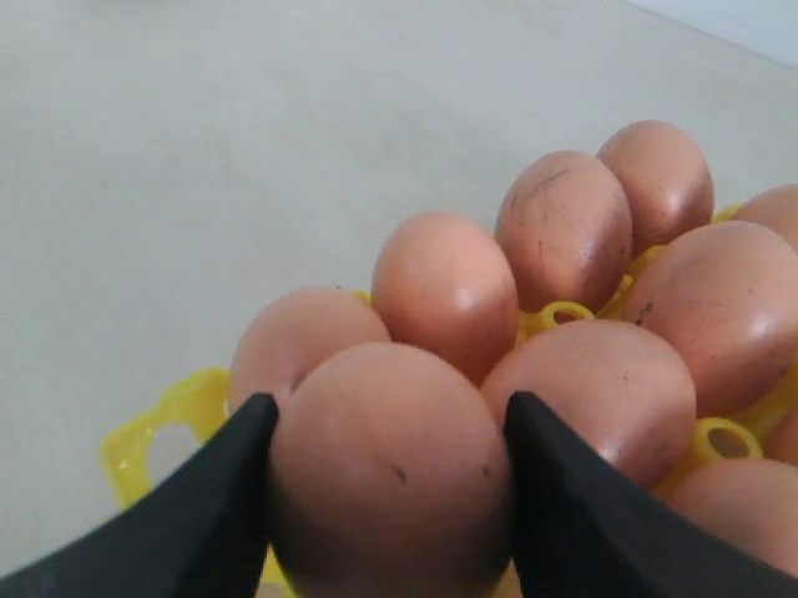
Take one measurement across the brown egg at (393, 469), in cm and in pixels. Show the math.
Real size ≈ 3.8 cm
Edge pixels: (269, 469), (509, 469)
Size in the image = 509 - 269 = 240 px
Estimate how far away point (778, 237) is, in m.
0.167
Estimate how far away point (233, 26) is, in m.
0.455
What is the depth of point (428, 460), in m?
0.091
